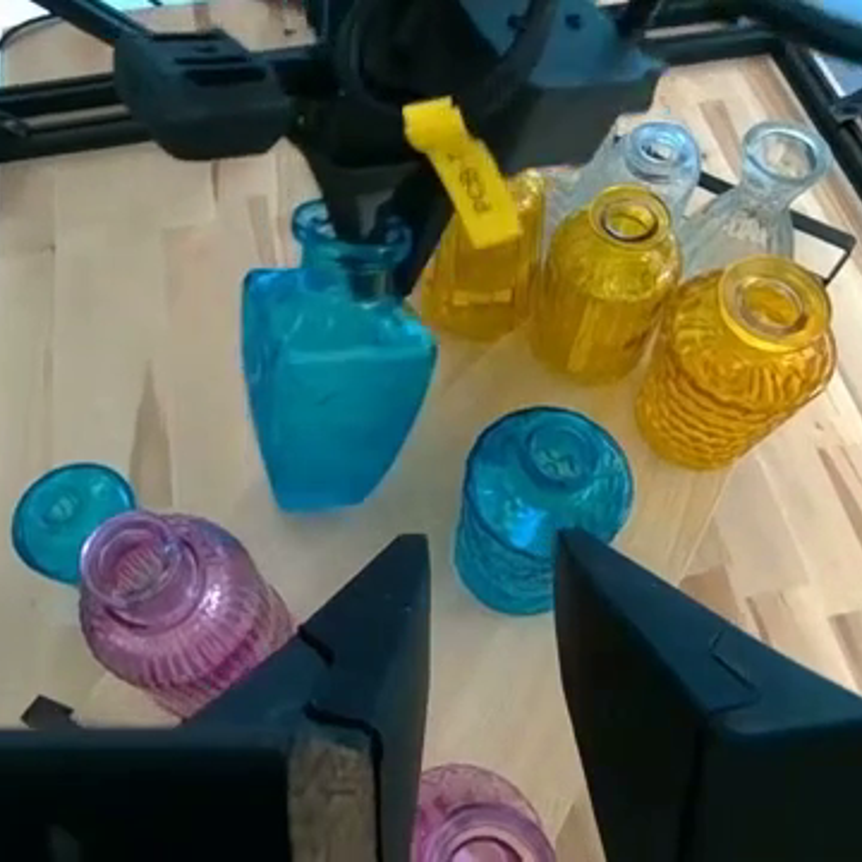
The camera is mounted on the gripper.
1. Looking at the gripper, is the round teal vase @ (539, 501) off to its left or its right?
right
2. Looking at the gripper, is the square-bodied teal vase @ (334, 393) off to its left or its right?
left
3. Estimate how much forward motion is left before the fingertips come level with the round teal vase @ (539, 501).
~16 cm
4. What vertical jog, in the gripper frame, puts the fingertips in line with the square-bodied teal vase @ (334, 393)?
4 cm down
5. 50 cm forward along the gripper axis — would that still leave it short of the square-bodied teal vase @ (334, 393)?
no
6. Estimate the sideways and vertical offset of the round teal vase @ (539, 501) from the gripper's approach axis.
3 cm right, then 7 cm down
